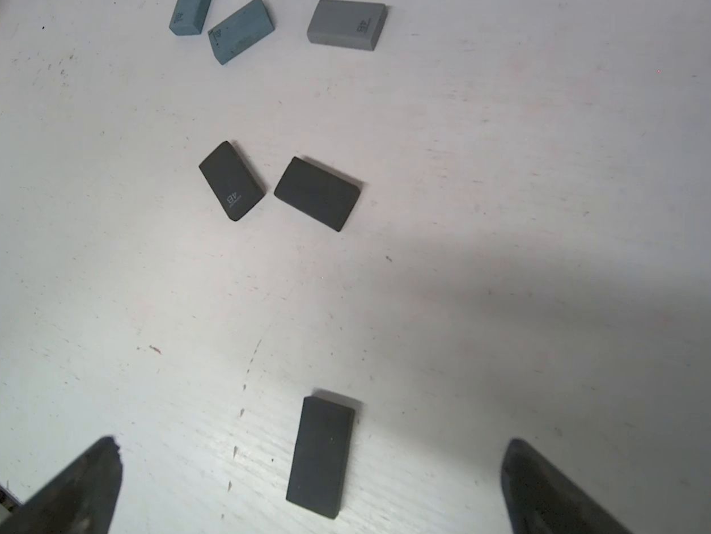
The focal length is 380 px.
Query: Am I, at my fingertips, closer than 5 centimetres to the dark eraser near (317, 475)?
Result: nope
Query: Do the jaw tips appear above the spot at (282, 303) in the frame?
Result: nope
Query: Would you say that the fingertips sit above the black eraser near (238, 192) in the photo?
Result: nope
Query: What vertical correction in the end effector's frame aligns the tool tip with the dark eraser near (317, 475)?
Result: down: 8.3 centimetres
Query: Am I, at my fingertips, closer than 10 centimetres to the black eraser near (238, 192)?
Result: nope
